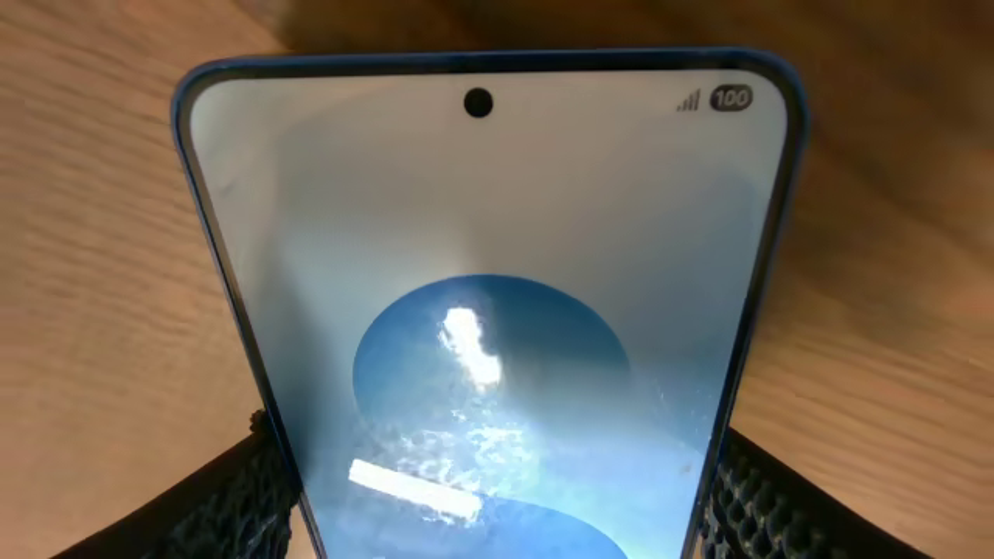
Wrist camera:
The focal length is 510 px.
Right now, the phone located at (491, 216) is 5.5 cm from the gripper tips.
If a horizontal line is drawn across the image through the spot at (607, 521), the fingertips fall above it.
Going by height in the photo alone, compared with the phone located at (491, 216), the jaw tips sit lower.
